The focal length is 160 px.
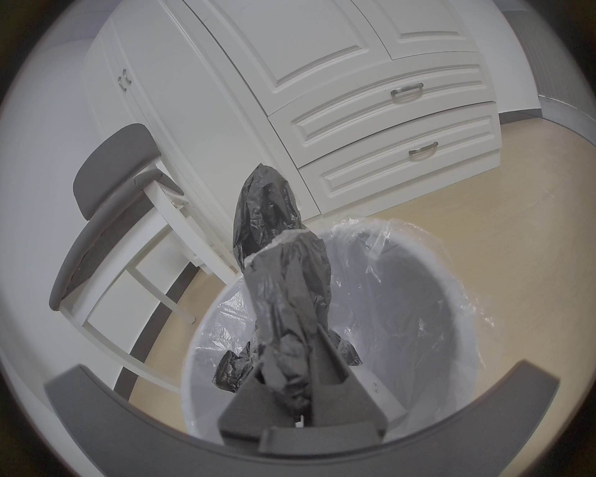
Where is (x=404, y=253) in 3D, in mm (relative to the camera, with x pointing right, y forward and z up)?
(78, 105, -11)

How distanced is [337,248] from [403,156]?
46.7cm

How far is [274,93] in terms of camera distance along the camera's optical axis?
1.165ft

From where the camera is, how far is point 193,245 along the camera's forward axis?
0.802 ft

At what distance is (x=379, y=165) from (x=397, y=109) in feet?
0.590

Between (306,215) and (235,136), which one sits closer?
(235,136)

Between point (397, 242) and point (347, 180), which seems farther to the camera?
point (347, 180)

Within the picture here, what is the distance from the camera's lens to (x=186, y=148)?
0.464 meters

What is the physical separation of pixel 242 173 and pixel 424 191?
0.643 meters

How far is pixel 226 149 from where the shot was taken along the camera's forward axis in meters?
0.465

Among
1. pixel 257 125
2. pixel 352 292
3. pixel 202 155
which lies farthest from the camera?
pixel 202 155

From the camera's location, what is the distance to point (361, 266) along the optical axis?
0.470 feet

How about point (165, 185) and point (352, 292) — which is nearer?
point (352, 292)

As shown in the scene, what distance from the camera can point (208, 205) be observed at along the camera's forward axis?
1.974 ft

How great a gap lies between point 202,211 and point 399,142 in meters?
0.770

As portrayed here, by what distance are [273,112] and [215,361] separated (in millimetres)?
555

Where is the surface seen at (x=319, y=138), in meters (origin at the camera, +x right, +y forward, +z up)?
(0.063, 0.421, 0.291)

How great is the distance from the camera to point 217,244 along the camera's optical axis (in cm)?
61.3

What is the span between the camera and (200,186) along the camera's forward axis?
553 millimetres

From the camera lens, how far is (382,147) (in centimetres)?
41.1

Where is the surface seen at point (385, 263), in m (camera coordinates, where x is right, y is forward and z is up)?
(0.072, 0.122, -0.020)

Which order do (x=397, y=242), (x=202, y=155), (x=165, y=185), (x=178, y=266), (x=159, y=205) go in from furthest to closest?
(x=178, y=266) → (x=202, y=155) → (x=165, y=185) → (x=159, y=205) → (x=397, y=242)

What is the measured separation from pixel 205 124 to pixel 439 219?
0.781 meters
